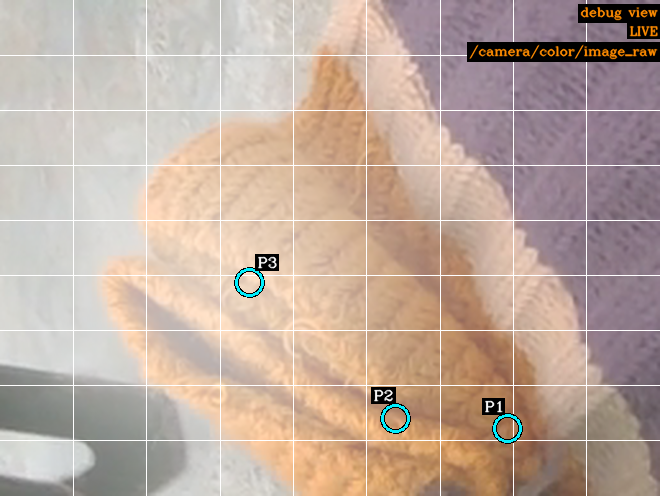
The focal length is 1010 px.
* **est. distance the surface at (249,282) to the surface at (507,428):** 2.8 cm
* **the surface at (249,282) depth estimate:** 9.7 cm
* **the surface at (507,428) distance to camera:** 9.1 cm
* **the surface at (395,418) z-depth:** 9.1 cm
